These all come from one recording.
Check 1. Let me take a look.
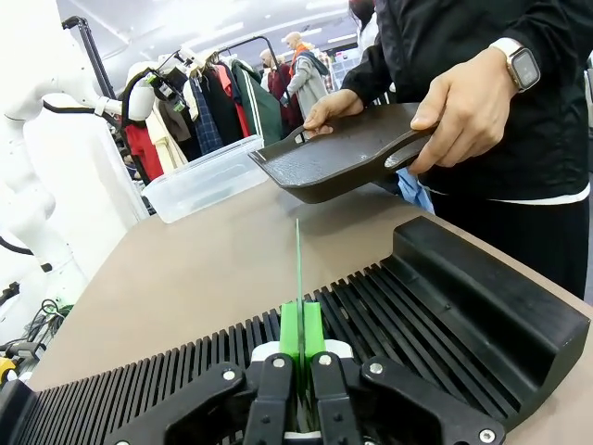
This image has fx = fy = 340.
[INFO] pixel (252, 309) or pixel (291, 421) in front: pixel (291, 421)
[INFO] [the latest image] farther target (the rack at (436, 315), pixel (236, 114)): pixel (236, 114)
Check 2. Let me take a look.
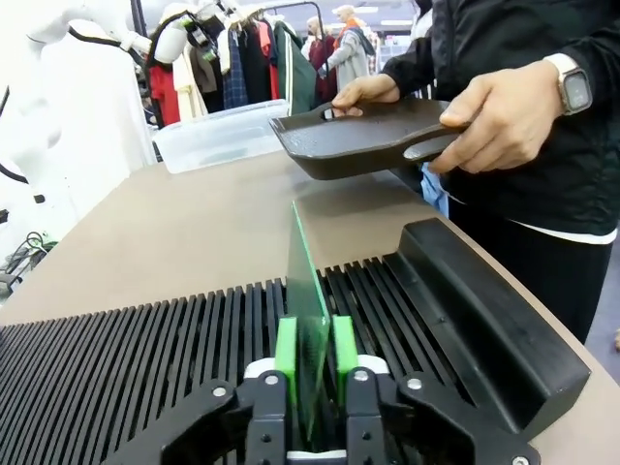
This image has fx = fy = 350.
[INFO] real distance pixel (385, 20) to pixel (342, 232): 8317 mm
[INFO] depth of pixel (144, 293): 316 mm
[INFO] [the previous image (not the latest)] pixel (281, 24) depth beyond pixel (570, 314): 5342 mm
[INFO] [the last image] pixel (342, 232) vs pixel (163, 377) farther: pixel (342, 232)
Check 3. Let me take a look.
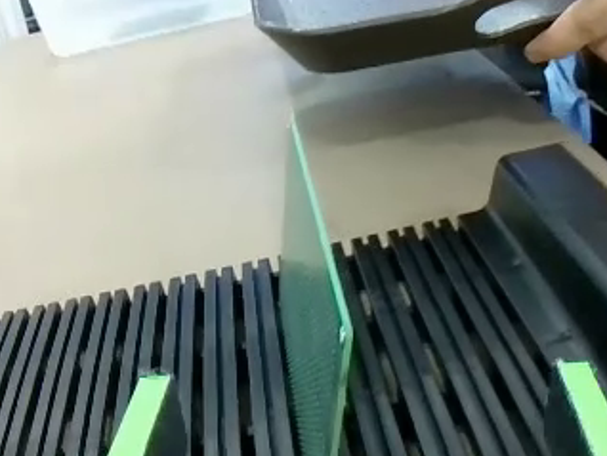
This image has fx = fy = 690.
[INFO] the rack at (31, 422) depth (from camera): 231 mm
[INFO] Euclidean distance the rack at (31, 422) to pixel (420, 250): 165 mm
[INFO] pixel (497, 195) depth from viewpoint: 277 mm
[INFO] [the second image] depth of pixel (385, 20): 6788 mm
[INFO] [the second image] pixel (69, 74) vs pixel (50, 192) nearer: pixel (50, 192)
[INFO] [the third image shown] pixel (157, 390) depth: 134 mm
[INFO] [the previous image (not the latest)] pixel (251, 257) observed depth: 349 mm
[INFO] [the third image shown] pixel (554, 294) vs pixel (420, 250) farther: pixel (420, 250)
